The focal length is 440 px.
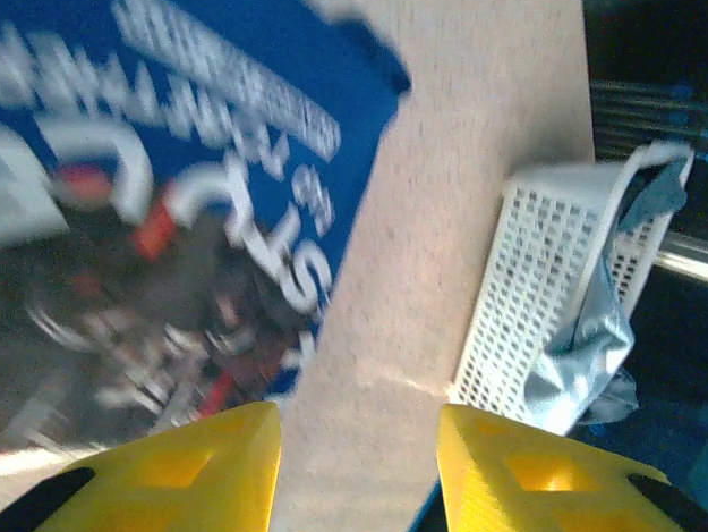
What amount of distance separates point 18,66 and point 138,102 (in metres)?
0.030

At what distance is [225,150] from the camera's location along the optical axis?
0.519 ft

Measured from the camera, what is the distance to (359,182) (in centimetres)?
22.3

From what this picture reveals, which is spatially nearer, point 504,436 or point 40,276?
point 504,436

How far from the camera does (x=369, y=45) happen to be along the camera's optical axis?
0.227 metres

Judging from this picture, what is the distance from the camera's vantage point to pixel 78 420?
0.500 ft

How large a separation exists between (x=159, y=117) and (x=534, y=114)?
35.9cm

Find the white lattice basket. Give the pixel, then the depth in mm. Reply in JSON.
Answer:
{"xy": [534, 276], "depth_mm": 385}

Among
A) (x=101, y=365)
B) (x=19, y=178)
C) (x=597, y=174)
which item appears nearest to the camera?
(x=19, y=178)

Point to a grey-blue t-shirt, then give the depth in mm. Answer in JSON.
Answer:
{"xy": [590, 355], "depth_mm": 334}

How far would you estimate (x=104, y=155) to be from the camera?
0.137 metres

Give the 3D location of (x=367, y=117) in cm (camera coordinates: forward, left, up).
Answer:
(20.9, -0.6, 7.0)

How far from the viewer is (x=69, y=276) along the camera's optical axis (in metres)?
0.139

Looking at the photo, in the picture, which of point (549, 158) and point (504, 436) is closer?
point (504, 436)

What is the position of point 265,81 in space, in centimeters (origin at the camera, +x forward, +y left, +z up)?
(16.1, 3.2, 6.8)

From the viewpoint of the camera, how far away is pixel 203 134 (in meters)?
0.151

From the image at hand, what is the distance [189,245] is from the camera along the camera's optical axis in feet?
0.521

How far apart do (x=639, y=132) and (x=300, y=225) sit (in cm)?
46.2

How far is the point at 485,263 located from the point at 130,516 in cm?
42.4
